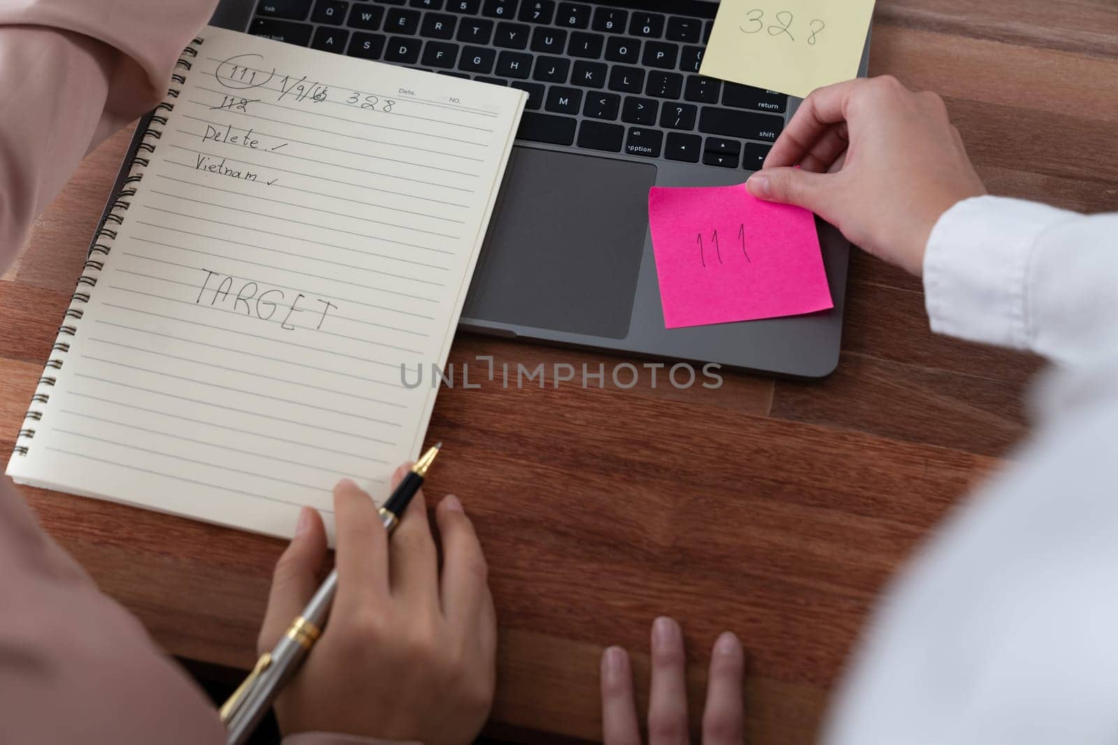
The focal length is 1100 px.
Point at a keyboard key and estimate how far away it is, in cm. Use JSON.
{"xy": [741, 124], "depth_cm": 51.2}
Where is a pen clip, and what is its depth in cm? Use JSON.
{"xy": [244, 689], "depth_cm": 39.9}
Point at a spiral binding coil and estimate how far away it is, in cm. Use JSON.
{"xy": [103, 247], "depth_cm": 47.6}
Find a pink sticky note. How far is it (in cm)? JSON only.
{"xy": [734, 256], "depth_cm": 48.0}
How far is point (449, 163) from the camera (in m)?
0.496
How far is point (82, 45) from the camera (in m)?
0.468
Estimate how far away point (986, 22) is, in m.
0.536
